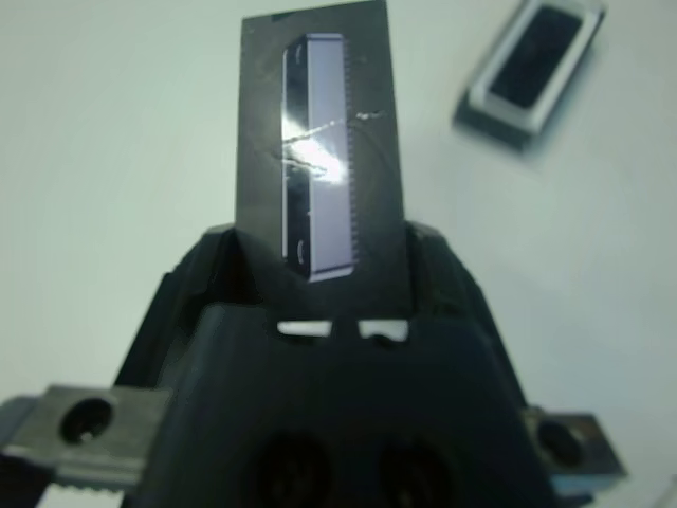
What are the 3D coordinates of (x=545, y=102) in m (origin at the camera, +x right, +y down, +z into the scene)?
(0.123, -0.083, 0.168)

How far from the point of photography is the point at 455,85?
201mm

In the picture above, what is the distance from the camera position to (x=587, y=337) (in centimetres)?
15.4

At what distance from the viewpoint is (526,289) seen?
0.539 ft

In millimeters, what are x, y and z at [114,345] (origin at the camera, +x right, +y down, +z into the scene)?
(-125, 55, 190)

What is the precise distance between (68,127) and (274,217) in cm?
23.8

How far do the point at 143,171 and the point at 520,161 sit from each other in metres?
0.243

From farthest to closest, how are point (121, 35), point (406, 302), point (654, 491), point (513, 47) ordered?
1. point (121, 35)
2. point (513, 47)
3. point (654, 491)
4. point (406, 302)

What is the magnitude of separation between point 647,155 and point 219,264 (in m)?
0.241

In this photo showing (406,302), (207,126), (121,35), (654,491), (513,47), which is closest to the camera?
(406,302)

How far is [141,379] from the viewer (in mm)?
62

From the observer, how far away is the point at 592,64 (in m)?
0.193

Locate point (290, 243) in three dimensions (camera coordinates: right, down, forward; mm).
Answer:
(-9, -4, 99)

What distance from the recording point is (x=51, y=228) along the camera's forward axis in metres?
0.217

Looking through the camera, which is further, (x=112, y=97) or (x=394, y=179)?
(x=112, y=97)

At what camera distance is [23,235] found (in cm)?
21.9

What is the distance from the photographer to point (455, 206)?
0.181 metres

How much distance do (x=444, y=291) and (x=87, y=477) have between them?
78 mm

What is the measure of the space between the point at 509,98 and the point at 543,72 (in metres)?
0.027

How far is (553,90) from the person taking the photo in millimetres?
170

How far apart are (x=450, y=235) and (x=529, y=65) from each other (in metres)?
0.107

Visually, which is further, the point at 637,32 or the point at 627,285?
the point at 637,32

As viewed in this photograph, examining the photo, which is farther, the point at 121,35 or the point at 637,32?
the point at 121,35
